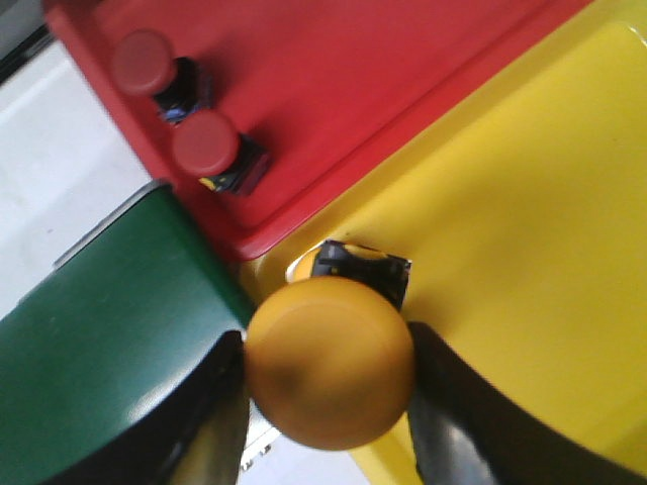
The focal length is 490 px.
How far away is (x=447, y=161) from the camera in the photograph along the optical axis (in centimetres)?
33.3

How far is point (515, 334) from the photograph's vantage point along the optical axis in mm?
317

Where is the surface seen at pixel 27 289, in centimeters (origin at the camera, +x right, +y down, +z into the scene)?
(-22.4, 4.3, 37.4)

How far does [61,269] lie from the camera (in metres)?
0.29

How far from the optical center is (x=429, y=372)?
92mm

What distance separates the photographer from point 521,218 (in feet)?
1.06

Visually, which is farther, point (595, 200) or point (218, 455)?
point (595, 200)

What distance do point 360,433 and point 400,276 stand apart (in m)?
0.04

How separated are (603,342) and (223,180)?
25.7cm

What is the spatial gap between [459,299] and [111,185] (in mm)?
264

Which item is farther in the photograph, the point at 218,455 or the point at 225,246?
the point at 225,246

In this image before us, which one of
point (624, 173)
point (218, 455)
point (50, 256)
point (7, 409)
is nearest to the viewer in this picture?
point (218, 455)

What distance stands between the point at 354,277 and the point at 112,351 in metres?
0.21

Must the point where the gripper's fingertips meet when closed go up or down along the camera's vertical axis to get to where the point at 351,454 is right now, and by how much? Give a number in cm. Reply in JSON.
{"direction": "down", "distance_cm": 10.5}

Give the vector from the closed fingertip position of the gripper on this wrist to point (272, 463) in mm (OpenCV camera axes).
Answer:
(-38, 126, 223)

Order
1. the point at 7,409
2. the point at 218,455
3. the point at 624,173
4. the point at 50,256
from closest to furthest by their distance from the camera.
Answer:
the point at 218,455 < the point at 7,409 < the point at 624,173 < the point at 50,256

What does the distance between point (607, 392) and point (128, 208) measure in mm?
309

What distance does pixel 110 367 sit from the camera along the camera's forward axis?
28.7cm

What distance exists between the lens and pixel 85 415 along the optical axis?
0.940 feet

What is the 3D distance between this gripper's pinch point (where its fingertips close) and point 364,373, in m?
0.02

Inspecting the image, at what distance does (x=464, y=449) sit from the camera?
2.84 inches

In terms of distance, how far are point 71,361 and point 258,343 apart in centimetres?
23.4

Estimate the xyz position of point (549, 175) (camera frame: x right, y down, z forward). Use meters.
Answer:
(0.144, -0.037, 0.323)

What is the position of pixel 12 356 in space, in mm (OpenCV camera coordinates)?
(-185, 73, 294)

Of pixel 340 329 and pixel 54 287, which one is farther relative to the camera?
pixel 54 287

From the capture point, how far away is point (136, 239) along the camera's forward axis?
0.948 ft

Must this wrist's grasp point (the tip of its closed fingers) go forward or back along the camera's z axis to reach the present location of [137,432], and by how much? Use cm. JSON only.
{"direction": "back", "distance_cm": 4.3}
